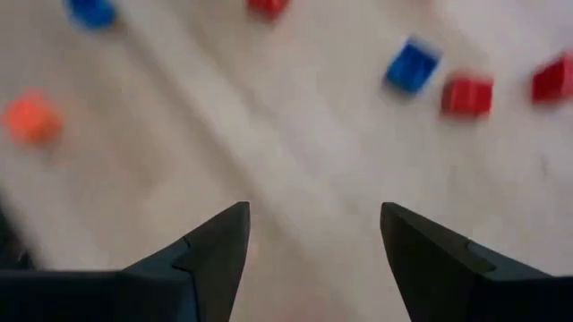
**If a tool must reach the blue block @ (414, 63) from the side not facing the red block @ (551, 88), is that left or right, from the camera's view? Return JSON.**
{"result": "left"}

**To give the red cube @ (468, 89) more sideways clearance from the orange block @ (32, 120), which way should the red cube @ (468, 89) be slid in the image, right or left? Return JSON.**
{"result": "right"}

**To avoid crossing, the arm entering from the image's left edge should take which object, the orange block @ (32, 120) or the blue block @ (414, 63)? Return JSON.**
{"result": "the orange block"}

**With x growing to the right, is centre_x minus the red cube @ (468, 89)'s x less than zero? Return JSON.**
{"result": "yes"}

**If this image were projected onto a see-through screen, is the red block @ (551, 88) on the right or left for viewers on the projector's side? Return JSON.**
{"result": "right"}

